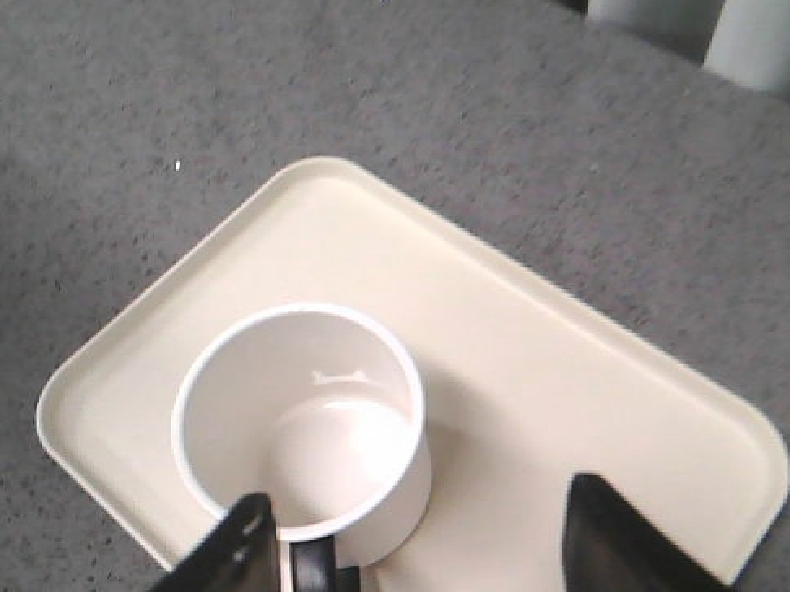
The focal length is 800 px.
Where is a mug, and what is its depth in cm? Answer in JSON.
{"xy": [299, 409], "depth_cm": 38.8}
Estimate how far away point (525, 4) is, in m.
0.52
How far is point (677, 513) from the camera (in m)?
0.35
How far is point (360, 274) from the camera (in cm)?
42.6
